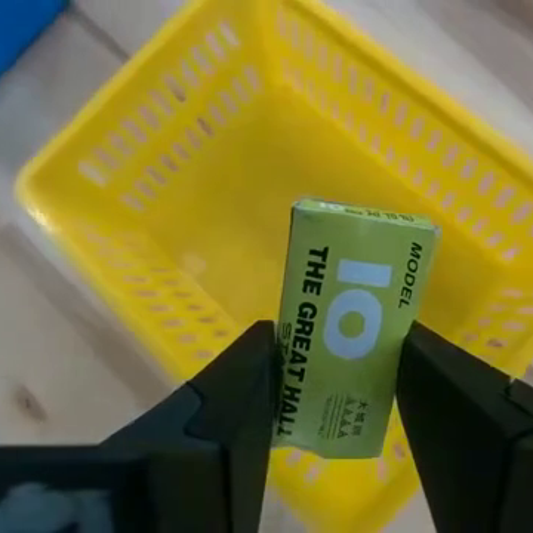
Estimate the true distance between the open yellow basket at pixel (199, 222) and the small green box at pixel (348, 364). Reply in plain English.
The real-world distance between the open yellow basket and the small green box is approximately 13 centimeters.
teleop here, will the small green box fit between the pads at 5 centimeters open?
Yes
